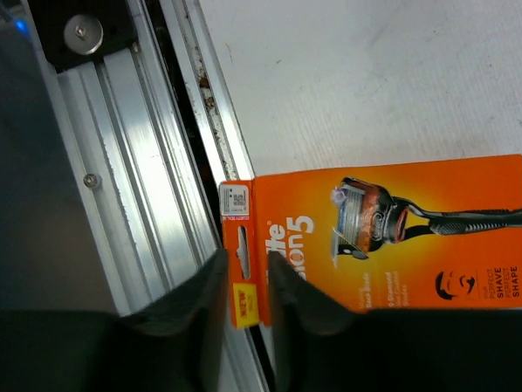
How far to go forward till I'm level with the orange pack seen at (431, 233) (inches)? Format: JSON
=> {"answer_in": 1.9}
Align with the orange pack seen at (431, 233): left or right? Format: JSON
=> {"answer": "right"}
